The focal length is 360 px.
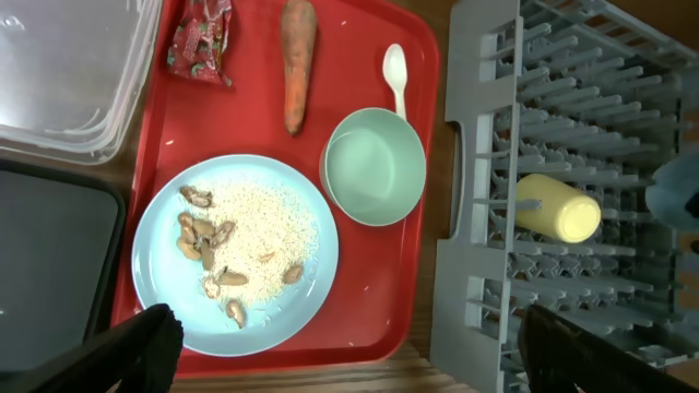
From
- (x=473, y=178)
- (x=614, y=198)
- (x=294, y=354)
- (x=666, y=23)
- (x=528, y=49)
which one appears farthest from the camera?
(x=666, y=23)

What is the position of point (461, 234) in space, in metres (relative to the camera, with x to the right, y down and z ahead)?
(0.132, 0.044, 0.419)

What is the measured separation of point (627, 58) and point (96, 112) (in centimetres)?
70.6

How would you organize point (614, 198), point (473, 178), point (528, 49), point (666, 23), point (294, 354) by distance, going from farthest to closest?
point (666, 23) > point (614, 198) > point (528, 49) > point (473, 178) > point (294, 354)

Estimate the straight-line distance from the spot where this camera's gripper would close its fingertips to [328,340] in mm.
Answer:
311

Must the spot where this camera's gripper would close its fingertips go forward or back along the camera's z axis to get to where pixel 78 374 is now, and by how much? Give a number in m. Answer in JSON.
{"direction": "back", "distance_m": 0.033}

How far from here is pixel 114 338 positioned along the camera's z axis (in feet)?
0.236

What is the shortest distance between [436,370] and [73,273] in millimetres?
404

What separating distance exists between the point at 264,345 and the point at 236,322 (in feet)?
0.113

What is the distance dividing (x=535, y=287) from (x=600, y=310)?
0.505 ft

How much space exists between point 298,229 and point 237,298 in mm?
87

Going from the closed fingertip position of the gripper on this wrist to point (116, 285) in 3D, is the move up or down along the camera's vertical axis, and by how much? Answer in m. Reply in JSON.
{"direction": "down", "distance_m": 0.040}

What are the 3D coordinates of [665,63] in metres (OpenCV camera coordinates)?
(0.513, -0.216, 0.569)

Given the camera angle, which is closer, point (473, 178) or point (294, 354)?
point (294, 354)

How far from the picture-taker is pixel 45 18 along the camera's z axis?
27.8cm

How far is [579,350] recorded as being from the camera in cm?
7.0

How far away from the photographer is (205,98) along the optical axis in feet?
1.081

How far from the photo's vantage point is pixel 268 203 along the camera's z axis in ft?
1.135

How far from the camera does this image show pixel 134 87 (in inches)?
11.84

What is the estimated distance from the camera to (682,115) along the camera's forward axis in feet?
1.988

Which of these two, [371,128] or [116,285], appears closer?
[116,285]

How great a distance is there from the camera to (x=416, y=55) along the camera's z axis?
1.436ft

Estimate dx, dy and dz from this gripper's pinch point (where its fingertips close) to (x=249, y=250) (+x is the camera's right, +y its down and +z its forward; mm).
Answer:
(-93, 17, 238)

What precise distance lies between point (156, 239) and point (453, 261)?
31.8cm

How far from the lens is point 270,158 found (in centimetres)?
35.6

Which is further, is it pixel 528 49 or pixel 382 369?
pixel 528 49

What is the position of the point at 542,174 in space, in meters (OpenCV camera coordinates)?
(0.255, -0.030, 0.467)
